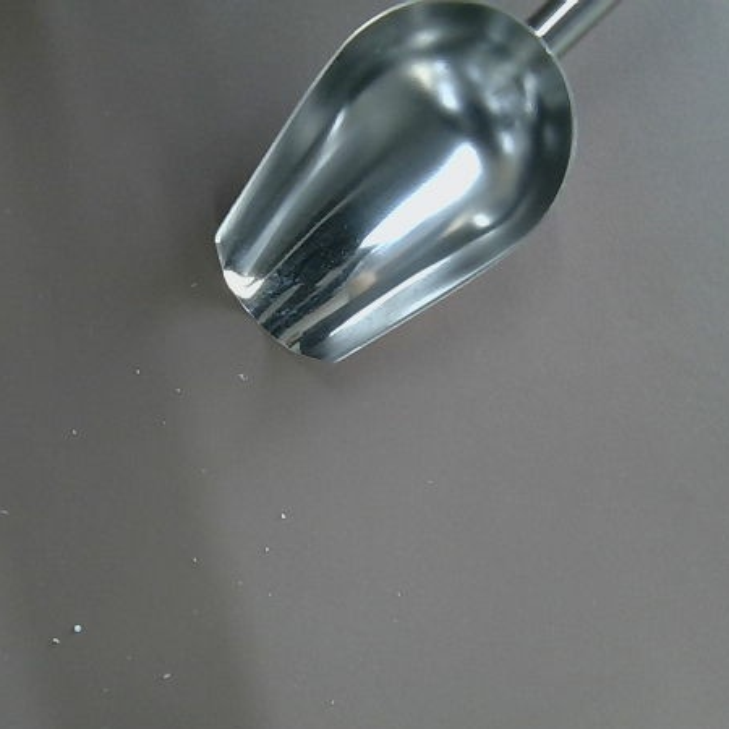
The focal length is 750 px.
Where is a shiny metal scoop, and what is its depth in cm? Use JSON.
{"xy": [422, 154], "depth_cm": 28.4}
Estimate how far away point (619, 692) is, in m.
0.331
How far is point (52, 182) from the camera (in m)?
0.307
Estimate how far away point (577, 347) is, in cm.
31.7
